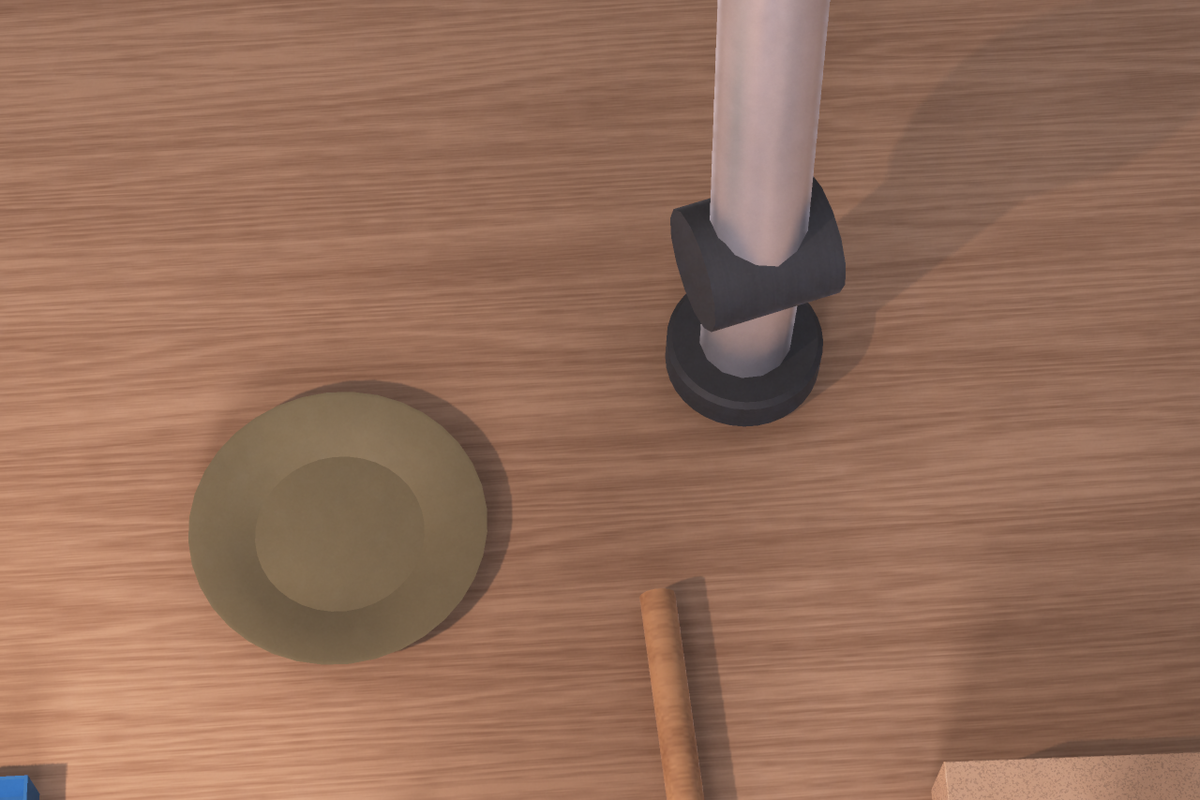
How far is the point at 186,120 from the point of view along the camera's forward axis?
1.852 meters

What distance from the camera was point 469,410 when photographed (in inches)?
68.53

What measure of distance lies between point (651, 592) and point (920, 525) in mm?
204

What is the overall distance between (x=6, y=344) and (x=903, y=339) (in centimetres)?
66.2

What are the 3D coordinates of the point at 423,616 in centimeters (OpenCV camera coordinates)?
(-12.2, 15.0, 165.1)

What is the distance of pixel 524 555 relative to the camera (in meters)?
1.690

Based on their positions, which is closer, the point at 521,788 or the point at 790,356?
the point at 521,788

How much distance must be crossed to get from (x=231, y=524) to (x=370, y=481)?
103mm

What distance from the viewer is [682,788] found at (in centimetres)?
158.7

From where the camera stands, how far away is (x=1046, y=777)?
1554 millimetres

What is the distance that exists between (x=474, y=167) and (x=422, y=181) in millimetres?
42

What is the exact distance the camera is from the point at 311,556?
1.683 metres

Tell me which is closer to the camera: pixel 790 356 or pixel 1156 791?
pixel 1156 791

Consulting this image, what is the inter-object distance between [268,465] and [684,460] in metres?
0.298

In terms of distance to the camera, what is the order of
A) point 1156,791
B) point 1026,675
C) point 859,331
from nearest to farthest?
point 1156,791 < point 1026,675 < point 859,331

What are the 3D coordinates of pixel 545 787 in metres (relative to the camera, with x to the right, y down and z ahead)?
(-0.037, 0.261, 1.612)

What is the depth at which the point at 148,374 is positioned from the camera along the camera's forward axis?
68.95 inches

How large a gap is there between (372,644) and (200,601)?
5.11 inches

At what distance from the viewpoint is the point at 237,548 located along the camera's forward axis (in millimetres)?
1680

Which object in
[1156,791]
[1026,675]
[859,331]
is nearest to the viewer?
[1156,791]

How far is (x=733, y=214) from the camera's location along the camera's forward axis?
5.055ft

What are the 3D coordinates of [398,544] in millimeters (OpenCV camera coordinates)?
(-142, 102, 1688)
